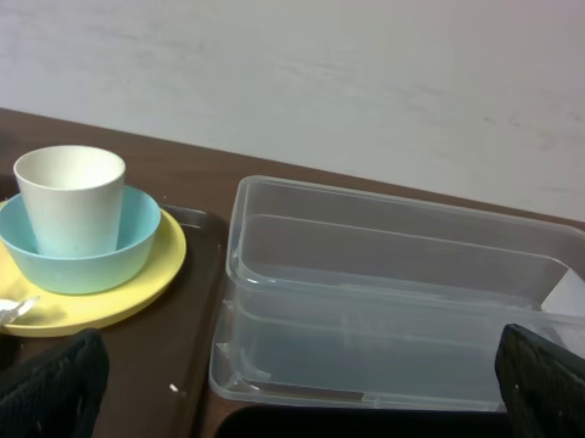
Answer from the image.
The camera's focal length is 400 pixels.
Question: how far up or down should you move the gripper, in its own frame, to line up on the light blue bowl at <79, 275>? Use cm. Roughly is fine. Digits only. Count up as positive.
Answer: -9

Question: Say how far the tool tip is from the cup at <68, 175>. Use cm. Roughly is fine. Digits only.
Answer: 29

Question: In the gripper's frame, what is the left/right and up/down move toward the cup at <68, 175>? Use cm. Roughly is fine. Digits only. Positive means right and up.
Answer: -18, -3

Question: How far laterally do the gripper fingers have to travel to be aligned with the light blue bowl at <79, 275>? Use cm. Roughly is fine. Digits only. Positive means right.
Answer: -16

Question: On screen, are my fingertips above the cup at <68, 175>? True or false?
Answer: false

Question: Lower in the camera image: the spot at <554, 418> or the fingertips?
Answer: the spot at <554, 418>

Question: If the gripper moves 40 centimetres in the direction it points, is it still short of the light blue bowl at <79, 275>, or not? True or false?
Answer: false

